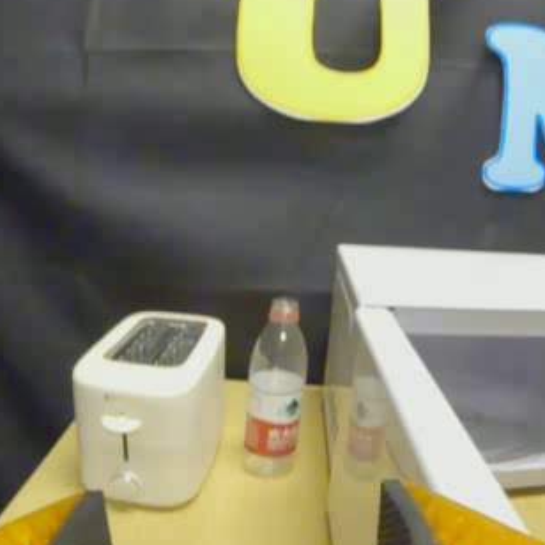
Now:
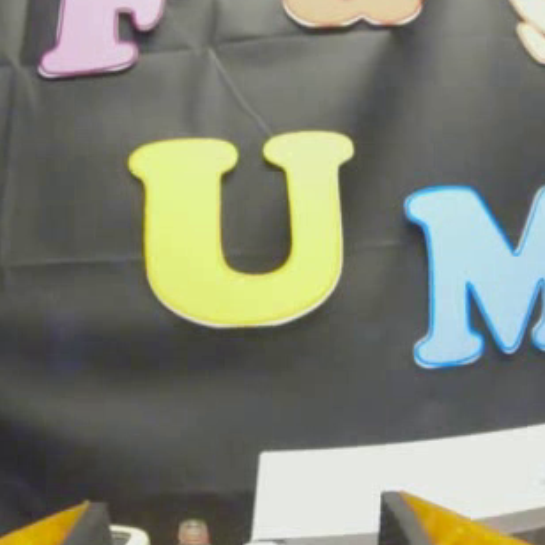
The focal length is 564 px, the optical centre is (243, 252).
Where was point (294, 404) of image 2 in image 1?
[368, 206]
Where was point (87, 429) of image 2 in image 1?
[161, 218]
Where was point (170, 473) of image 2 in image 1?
[239, 269]
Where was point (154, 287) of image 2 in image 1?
[243, 75]
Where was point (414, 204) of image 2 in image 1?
[495, 35]
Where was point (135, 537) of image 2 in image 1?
[210, 329]
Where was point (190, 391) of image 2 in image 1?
[268, 186]
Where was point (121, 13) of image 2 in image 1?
out of view
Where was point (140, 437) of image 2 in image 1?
[214, 229]
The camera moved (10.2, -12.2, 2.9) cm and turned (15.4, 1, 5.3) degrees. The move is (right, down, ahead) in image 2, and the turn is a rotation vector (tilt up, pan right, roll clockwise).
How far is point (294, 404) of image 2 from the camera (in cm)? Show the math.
In image 1: (368, 206)
Lens distortion: too large to triangulate
Estimated depth ≈ 81.6 cm
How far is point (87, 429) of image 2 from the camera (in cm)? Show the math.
In image 1: (161, 218)
Lens distortion: too large to triangulate
Estimated depth ≈ 78.5 cm
